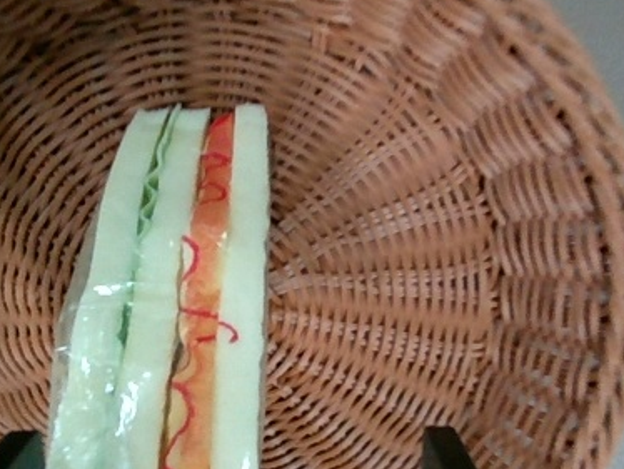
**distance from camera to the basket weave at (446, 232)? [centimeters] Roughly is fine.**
25 cm.

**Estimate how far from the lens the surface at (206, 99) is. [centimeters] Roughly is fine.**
24 cm.

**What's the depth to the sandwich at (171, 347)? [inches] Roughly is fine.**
7 in.

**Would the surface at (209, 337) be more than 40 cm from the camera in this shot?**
No.

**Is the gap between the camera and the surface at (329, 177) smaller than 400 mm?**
Yes.

